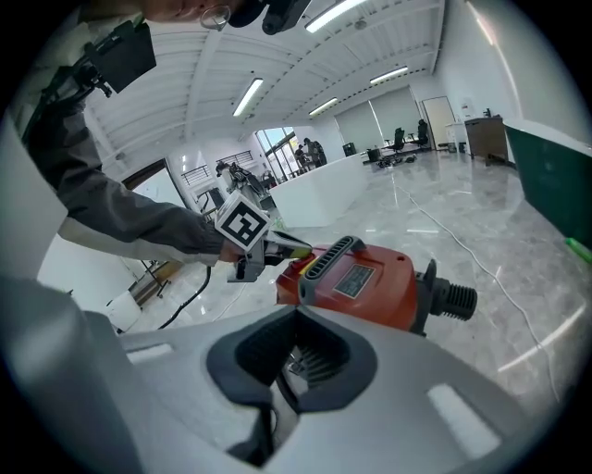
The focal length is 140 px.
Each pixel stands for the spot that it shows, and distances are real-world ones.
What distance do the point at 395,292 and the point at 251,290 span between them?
42.16 inches

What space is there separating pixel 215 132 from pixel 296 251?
184.66 inches

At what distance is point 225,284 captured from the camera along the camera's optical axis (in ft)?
4.124

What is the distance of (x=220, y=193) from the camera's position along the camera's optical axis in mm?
3737

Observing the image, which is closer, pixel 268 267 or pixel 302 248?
pixel 302 248

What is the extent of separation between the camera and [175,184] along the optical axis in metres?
1.722

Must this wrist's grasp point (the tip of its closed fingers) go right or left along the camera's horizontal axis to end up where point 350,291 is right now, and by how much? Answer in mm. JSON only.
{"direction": "right", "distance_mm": 78}

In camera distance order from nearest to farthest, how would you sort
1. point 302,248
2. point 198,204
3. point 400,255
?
point 400,255
point 302,248
point 198,204

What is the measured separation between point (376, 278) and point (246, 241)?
203 millimetres

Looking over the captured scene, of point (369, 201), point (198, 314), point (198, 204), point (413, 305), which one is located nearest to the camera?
point (413, 305)

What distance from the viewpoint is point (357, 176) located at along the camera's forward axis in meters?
1.872

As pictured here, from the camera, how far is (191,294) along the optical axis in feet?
4.399

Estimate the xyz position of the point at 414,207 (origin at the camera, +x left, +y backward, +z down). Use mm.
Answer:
(-1054, -1026, -249)

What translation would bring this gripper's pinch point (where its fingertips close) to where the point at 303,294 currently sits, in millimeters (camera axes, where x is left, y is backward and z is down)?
(-15, -74, 28)

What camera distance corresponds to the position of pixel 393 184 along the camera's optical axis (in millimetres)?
1749

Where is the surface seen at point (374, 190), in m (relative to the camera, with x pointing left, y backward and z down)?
(-1.130, -1.861, -0.671)

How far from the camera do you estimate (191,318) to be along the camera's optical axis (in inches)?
37.63

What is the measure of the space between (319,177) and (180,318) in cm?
196.6

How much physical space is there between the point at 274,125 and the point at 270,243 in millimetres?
5877

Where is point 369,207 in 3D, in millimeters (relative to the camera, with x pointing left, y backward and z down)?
(-786, -1415, -303)

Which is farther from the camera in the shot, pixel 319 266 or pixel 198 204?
pixel 198 204

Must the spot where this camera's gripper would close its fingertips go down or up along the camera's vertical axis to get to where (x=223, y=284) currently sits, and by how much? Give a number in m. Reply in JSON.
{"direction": "down", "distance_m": 0.450}

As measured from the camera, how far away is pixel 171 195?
1.689 metres

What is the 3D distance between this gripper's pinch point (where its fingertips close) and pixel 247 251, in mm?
138

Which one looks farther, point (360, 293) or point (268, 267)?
point (268, 267)

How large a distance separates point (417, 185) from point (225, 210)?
2.111 meters

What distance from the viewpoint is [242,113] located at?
118.09 inches
